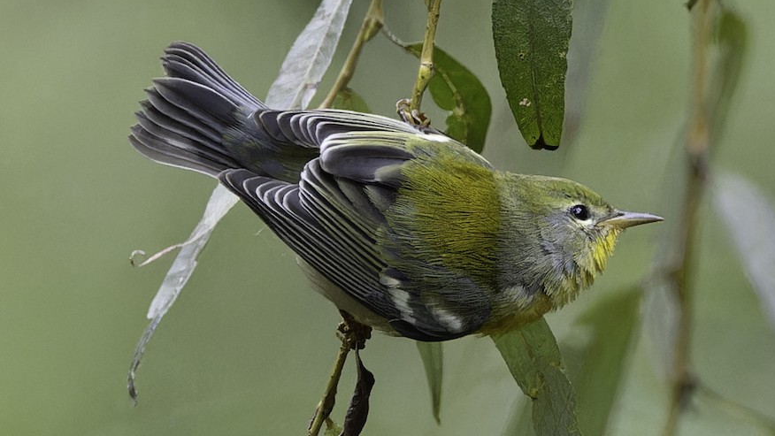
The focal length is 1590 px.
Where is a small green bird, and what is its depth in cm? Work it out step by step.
Pixel: (384, 208)
Opposite edges: (142, 106), (588, 284)
Size in the image = sqrt((588 - 142)**2 + (284 - 106)**2) = 480 px
Real size ~ 9.6 cm
Distance = focal length * real size / size in the image = 1590 * 9.6 / 480 = 31.8 cm
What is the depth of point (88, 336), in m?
0.42
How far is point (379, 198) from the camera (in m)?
0.32
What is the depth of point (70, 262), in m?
0.42
